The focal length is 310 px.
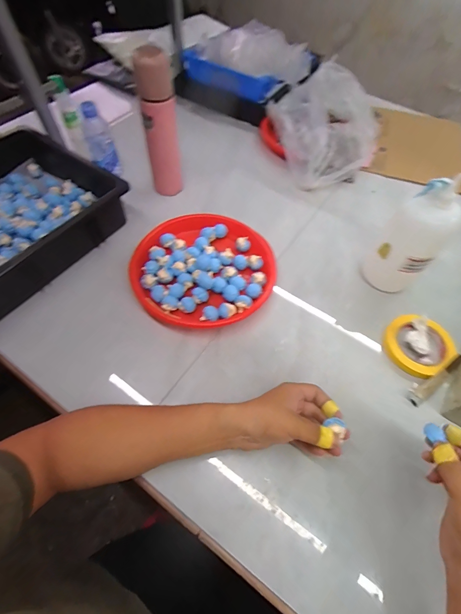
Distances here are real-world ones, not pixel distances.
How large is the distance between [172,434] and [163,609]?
0.29 meters

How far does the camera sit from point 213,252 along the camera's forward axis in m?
0.57

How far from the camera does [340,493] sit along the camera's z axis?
40.2 cm

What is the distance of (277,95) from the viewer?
0.82 m

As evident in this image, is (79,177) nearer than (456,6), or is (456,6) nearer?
(79,177)

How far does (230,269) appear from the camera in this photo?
1.800 ft

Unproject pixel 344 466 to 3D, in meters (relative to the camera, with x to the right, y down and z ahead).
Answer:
(0.155, 0.216, 0.415)

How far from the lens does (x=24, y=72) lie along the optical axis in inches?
21.85

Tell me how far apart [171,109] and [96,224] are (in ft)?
0.80

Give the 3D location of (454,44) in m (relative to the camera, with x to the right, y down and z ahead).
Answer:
(1.055, -1.235, 1.438)

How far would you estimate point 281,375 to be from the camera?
48.5 centimetres

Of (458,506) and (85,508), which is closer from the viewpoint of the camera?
(458,506)

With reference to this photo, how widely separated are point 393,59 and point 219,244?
177.1 cm

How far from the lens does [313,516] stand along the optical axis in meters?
0.39

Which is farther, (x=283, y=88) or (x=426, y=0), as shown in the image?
(x=426, y=0)

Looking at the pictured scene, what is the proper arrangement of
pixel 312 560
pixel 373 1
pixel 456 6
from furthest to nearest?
pixel 373 1 > pixel 456 6 > pixel 312 560

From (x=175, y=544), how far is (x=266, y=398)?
0.31 meters

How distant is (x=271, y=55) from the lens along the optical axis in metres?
0.76

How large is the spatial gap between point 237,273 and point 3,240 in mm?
411

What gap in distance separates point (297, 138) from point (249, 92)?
230 mm

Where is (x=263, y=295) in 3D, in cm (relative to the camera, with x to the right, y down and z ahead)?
(5.8, -1.9, 52.5)

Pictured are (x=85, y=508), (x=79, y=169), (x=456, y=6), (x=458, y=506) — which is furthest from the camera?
(x=456, y=6)

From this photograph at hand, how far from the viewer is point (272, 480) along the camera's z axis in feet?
1.33
